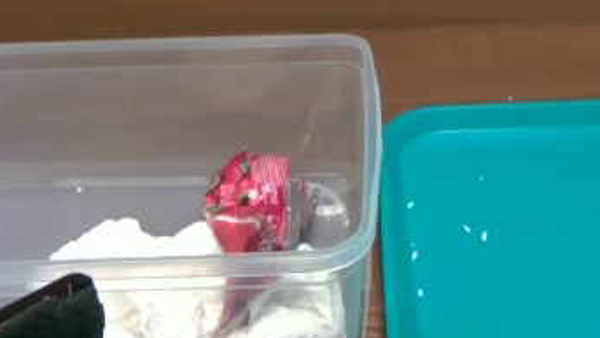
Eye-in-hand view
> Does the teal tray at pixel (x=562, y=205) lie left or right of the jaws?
Right.
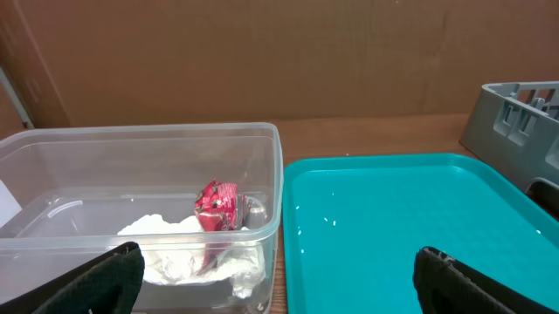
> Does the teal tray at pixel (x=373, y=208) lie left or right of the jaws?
Right.
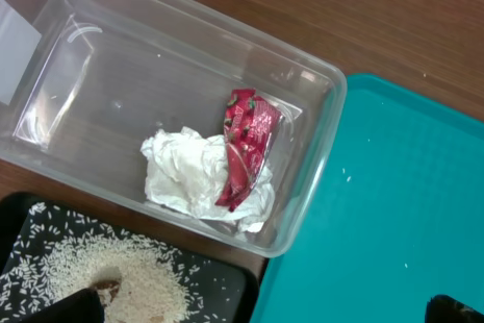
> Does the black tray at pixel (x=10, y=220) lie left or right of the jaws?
Left.
